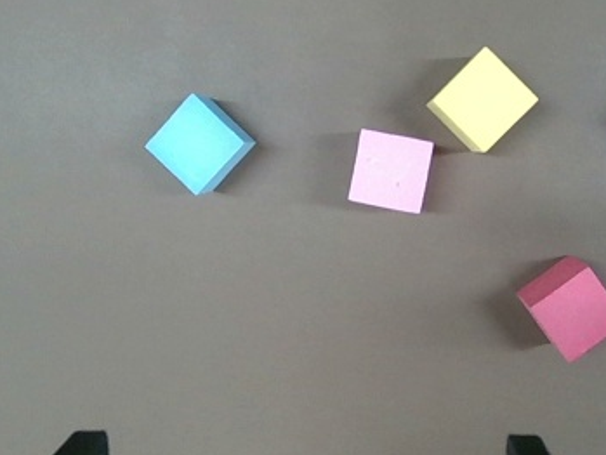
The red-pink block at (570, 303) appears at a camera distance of 56.0 centimetres.
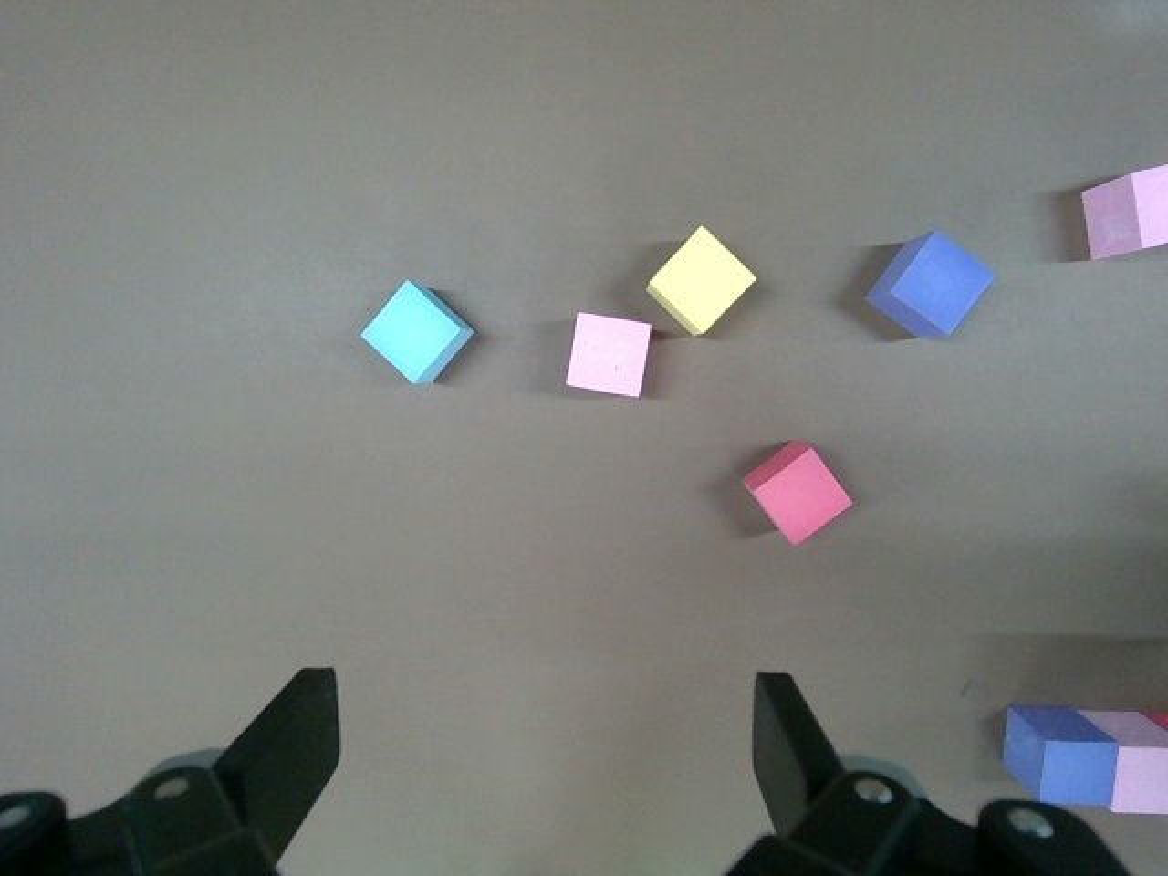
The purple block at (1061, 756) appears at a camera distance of 60.0 centimetres.
